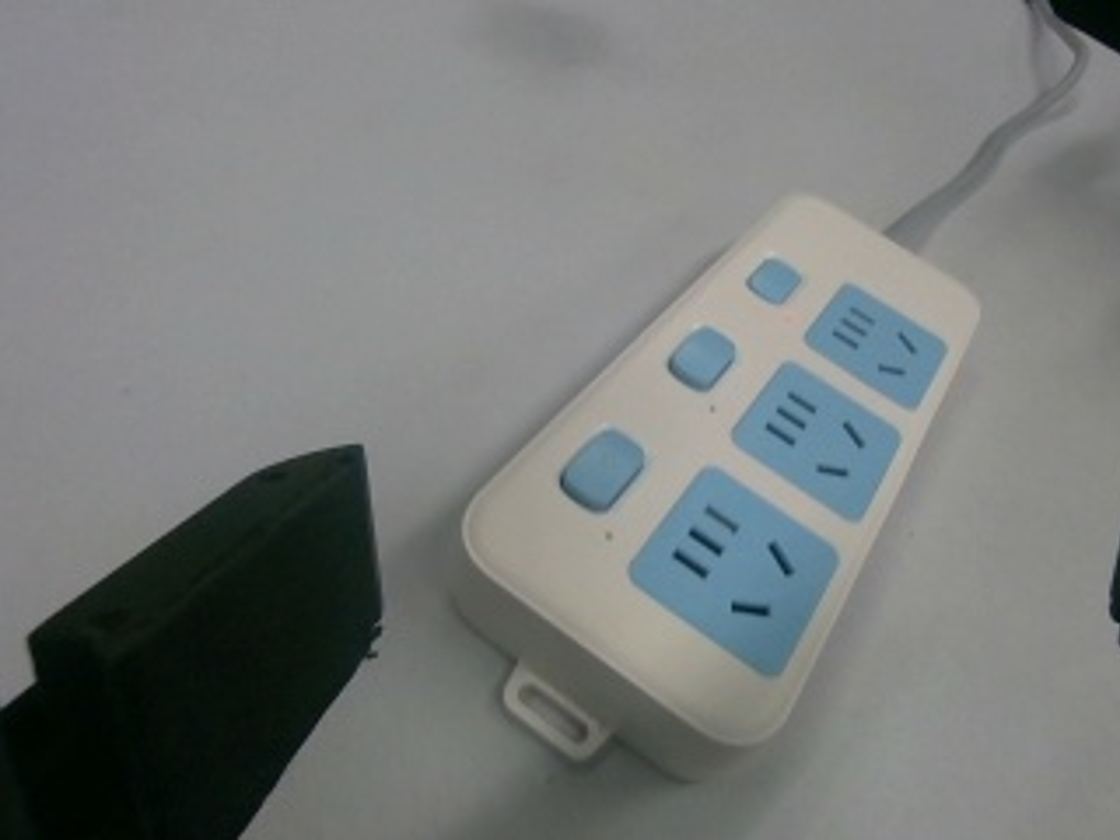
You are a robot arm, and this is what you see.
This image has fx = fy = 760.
Q1. Judging by the image, how wide do you think the power strip is? Roughly is fine.
A1. 71 mm.

Q2. How far is the power strip from where the picture was taken? Roughly is fine.
A2. 154 mm.

